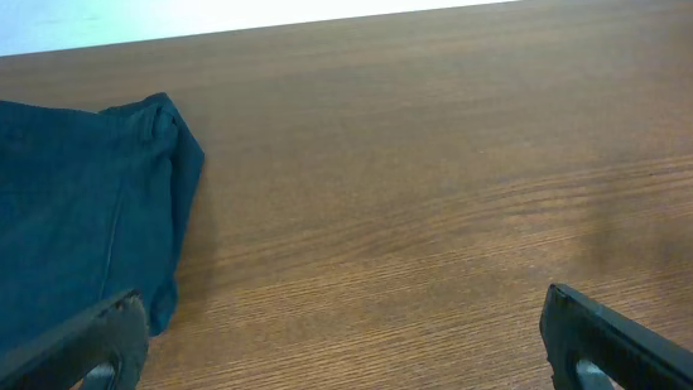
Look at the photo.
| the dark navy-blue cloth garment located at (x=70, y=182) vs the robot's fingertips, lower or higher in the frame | higher |
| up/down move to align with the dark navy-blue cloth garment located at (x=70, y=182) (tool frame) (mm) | 66 down |
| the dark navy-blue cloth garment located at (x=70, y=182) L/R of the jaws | left |
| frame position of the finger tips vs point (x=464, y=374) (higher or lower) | higher |
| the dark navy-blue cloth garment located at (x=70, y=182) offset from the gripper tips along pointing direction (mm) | 182 |
